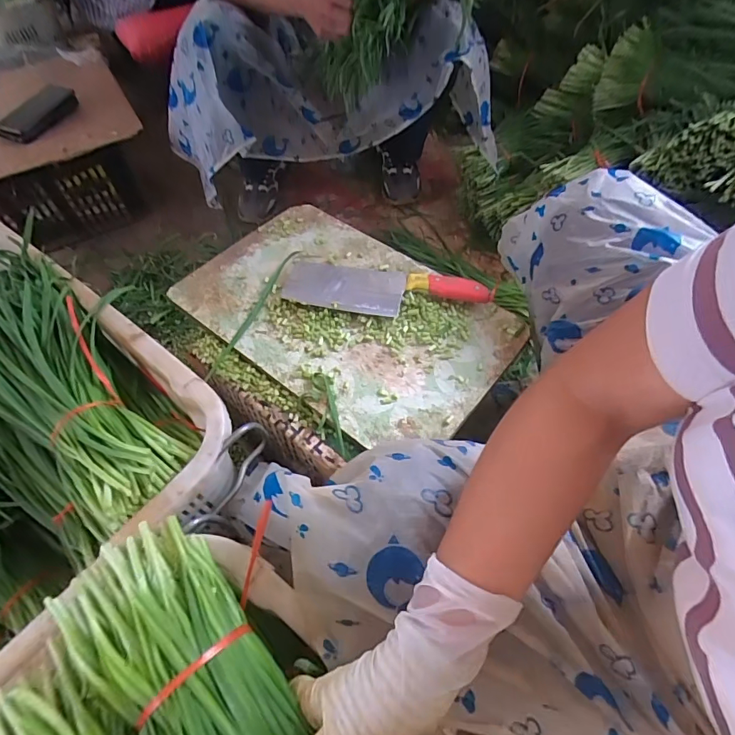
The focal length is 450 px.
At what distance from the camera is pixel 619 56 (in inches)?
44.41

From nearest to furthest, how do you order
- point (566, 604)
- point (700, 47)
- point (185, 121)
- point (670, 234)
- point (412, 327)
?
point (566, 604), point (670, 234), point (412, 327), point (185, 121), point (700, 47)

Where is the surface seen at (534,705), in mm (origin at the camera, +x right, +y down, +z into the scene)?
(130, 263, 347)

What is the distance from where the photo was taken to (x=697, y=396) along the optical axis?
0.793 ft

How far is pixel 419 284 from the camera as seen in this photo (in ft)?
2.138

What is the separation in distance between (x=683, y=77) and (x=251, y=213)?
3.625 feet

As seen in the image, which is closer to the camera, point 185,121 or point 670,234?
point 670,234

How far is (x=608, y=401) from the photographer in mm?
279

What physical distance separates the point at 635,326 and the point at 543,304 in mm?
317

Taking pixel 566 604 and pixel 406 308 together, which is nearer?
pixel 566 604

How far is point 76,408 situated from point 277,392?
222mm

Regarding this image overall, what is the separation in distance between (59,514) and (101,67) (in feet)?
3.779

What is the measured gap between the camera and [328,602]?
0.364 m

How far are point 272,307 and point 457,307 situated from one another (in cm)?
27.0

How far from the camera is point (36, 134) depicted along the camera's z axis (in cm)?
92.7

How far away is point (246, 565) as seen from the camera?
410 millimetres

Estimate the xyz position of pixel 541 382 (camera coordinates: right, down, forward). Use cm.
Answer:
(12.2, 1.0, 31.4)

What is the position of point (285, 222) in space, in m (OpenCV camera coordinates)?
(-0.141, -0.249, 0.769)

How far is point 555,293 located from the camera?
0.552m

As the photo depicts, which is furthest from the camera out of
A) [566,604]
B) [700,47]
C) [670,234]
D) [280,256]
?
[700,47]

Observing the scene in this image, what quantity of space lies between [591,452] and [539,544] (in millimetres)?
69

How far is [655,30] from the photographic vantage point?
1078mm

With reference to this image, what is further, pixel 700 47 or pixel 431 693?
pixel 700 47
